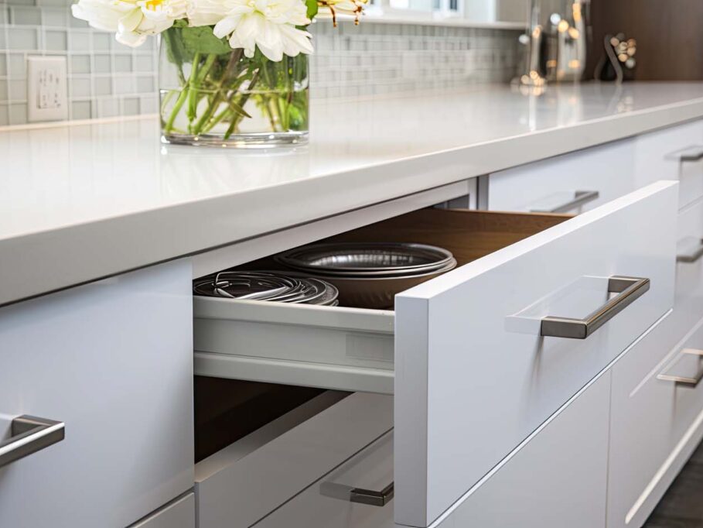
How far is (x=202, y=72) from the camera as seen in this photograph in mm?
1026

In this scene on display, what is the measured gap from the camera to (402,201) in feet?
3.33

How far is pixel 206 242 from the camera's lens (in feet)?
2.25

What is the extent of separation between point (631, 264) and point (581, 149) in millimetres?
498

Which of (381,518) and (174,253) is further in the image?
(381,518)

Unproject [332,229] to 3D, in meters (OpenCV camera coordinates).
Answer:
(-0.02, -0.03, 0.89)

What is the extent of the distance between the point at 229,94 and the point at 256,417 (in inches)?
13.4

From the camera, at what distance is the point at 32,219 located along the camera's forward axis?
0.58m

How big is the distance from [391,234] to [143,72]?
1.74ft

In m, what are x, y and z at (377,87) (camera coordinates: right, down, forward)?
(0.06, -0.40, 2.26)

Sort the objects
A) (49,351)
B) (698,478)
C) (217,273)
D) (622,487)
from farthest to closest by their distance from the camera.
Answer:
(698,478) → (622,487) → (217,273) → (49,351)

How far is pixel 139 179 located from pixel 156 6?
8.6 inches

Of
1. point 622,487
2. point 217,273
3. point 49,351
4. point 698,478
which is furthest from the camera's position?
point 698,478

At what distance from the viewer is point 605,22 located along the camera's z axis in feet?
10.9

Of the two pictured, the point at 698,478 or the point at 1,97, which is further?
the point at 698,478

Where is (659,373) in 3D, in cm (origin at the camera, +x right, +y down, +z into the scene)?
(47, 17, 152)

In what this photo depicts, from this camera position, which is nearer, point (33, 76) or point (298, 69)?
point (298, 69)

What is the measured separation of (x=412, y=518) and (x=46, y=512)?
0.77 feet

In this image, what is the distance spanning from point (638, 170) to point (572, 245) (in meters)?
0.93

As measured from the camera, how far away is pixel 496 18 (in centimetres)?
280

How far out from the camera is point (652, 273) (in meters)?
1.12

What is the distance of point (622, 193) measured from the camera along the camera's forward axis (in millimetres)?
1696

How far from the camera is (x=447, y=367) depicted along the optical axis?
66 cm
